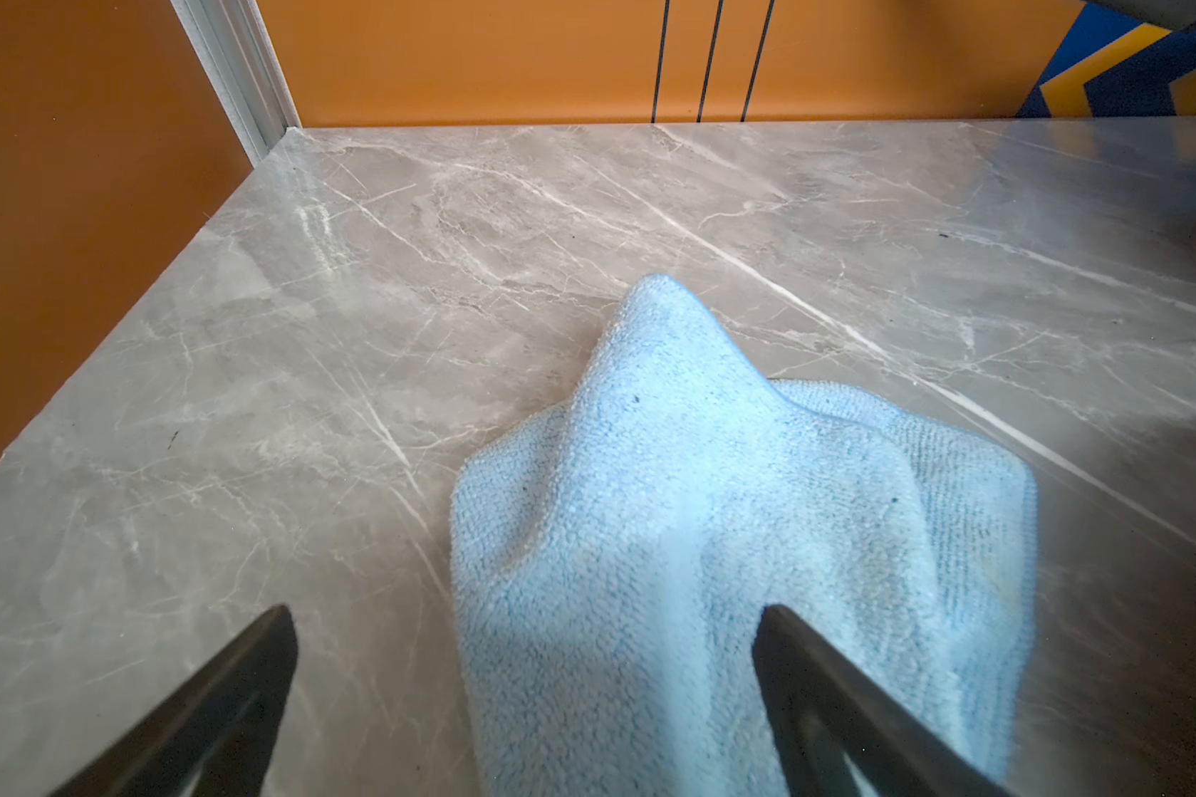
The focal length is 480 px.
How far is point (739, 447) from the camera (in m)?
0.171
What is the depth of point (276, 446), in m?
0.206
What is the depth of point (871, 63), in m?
0.360
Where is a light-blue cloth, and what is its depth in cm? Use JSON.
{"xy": [707, 492], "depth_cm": 15.8}
